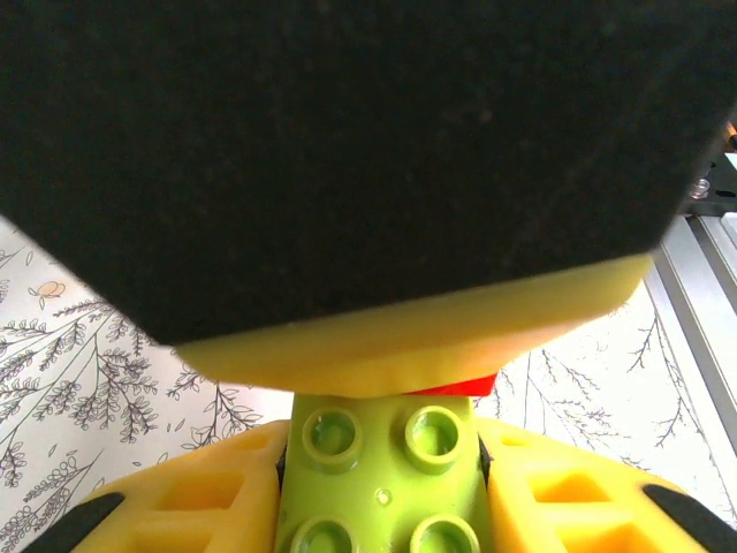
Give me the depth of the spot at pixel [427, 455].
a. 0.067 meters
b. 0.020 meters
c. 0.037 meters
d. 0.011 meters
a
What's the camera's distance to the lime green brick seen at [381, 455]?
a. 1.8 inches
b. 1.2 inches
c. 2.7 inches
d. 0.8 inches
c
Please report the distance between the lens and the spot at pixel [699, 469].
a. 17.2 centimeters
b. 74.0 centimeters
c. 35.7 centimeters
a
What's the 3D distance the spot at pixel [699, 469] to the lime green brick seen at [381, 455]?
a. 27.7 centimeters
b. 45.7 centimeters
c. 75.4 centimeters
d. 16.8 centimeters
d
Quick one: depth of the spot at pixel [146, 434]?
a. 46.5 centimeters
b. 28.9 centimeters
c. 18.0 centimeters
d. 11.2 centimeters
c
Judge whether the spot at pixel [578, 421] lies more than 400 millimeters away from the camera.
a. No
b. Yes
a
